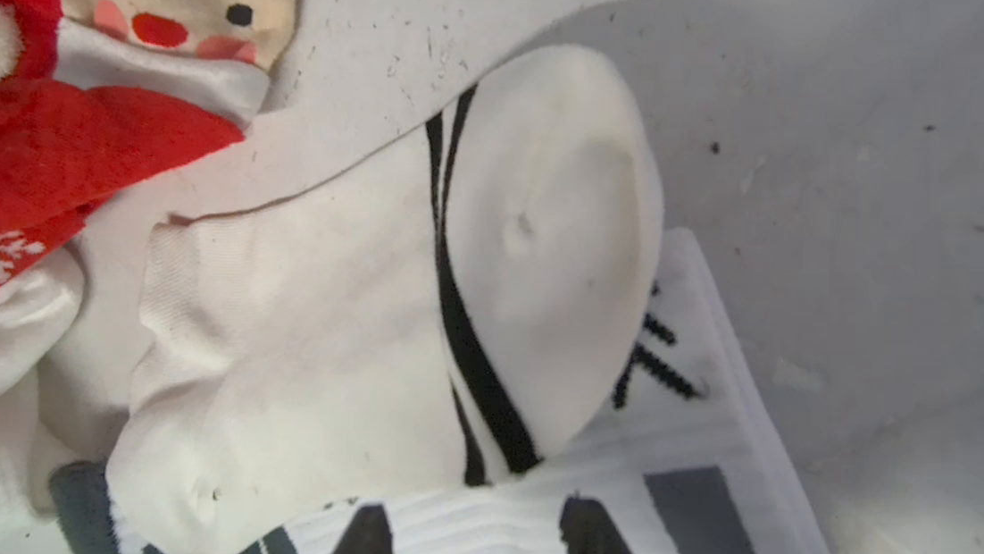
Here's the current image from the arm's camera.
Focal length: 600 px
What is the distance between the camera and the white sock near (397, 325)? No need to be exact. 140 mm
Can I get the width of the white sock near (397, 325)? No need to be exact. 82 mm
